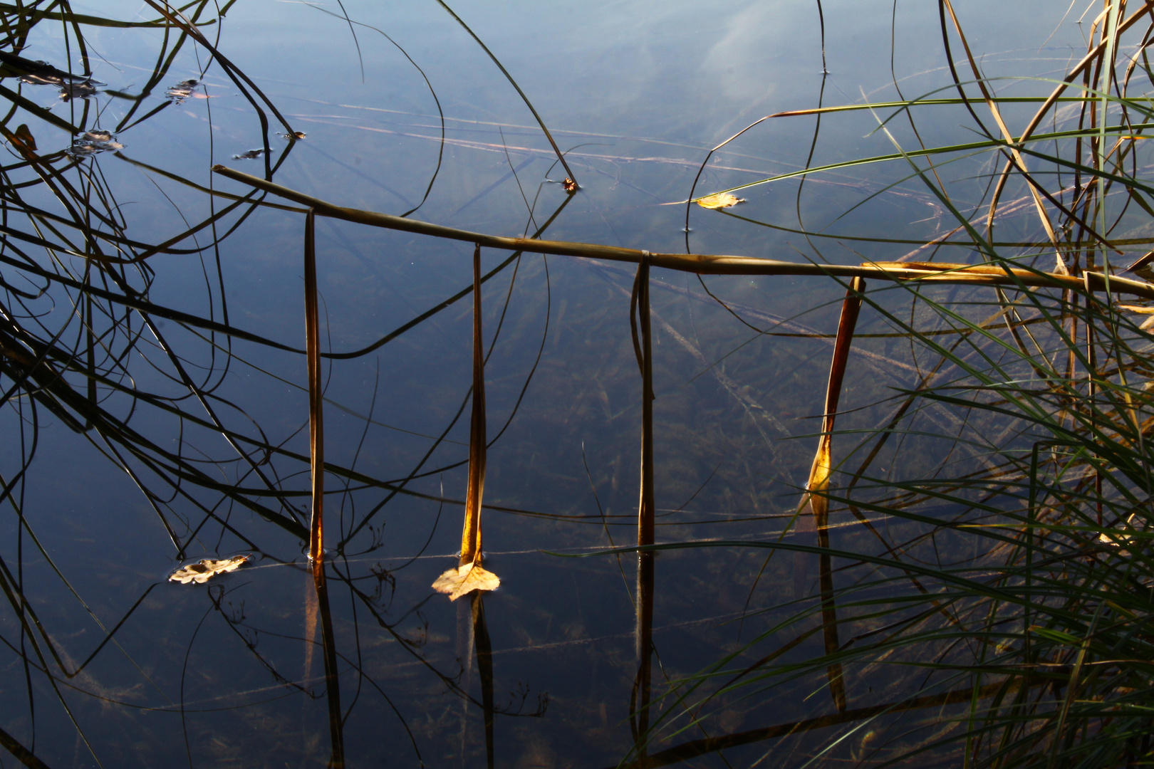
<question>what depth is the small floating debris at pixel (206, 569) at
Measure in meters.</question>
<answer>Roughly 0.700 m</answer>
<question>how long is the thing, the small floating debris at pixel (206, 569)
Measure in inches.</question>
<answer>Roughly 2.6 in</answer>
